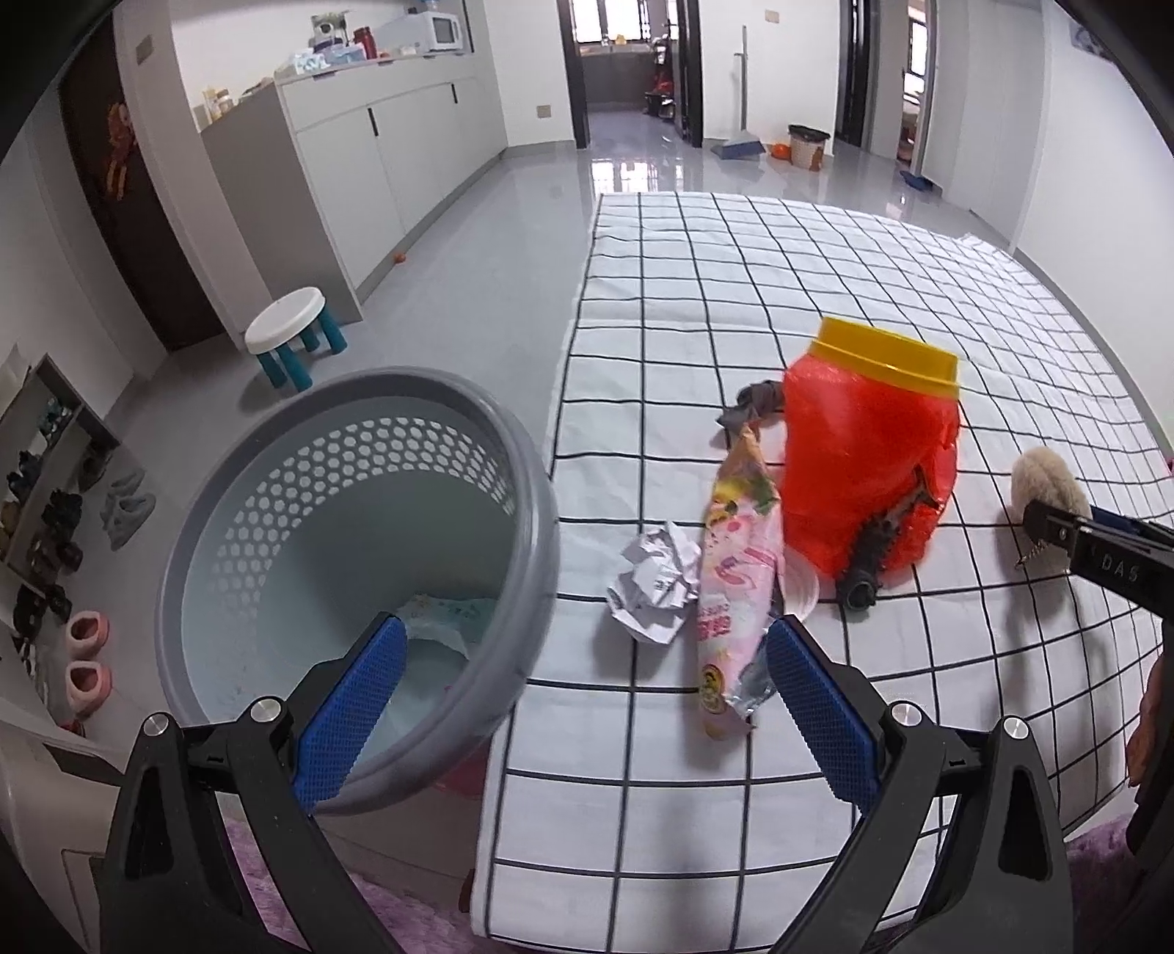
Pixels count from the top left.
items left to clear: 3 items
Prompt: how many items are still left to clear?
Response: there are 3 items left to clear.

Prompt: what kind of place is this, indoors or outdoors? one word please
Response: indoors

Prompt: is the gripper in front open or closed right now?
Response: wide open

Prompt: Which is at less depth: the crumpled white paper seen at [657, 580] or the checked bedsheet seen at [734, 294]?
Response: crumpled white paper

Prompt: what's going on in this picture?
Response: a gripper with blue pads is held over a table with some rubbish and a red container on it, next to a big grey basket in a tiled room.

